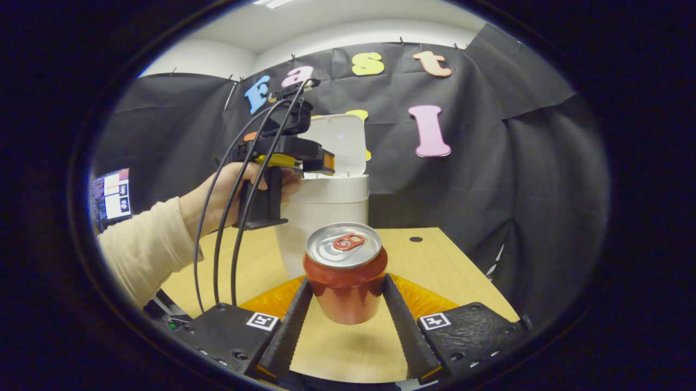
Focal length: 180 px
Which has the larger distance to the camera, the can at (346,271) or the bin at (322,217)?
Answer:
bin
The spot at (318,99) is how far from the camera in cm? Just the number.
Answer:
79.3
Looking at this photo, would you say the spot at (472,243) is nearer to the camera than the spot at (346,247)? (yes/no)
Answer:
no
Any idea how far the bin at (322,217) is from the spot at (318,99) in cm? Just the number.
Answer:
83.3
Give me the direct distance from the can at (346,271) to the spot at (472,243). I need it in cm. Just the number.
Answer:
87.7
Compute the depth of the spot at (426,203) in camera coordinates. I need it in cm. Just the number.
Answer:
74.2
In this picture, how far from the camera is the spot at (393,186) in cm? Just the number.
Answer:
76.1
